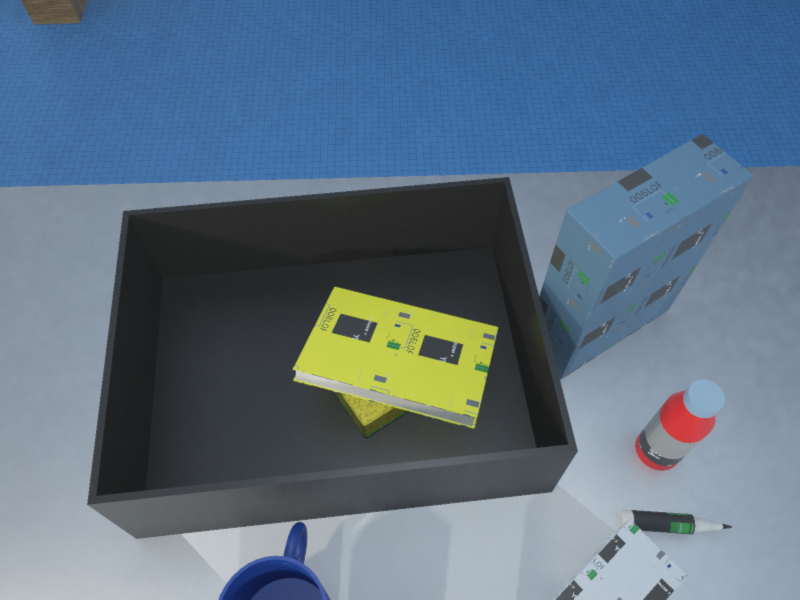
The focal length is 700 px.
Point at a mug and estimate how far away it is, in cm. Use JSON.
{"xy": [278, 575], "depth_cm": 62.2}
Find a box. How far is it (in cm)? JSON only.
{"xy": [635, 248], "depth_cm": 55.9}
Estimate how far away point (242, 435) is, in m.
0.710
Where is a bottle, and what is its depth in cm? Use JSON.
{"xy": [679, 425], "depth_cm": 61.1}
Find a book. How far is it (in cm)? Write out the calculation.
Location: (399, 356)
Opposite edges: (312, 331), (485, 378)
Apparent size = sqrt((485 - 312)^2 + (378 - 331)^2) = 179 px
Actual size: about 17.5 cm
Depth = focal length * actual size / apparent size = 700 * 17.5 / 179 = 68.4 cm
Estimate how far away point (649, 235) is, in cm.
56.2
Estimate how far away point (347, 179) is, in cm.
89.1
